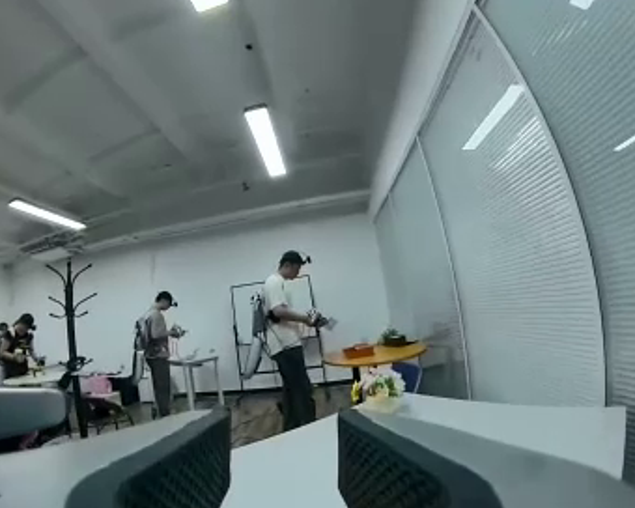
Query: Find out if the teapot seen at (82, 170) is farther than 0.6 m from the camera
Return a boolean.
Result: not in view
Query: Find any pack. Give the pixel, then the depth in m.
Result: (378, 387), 1.07 m
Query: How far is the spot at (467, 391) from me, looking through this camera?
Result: 1.81 m
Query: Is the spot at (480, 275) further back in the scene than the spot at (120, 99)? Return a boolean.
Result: false
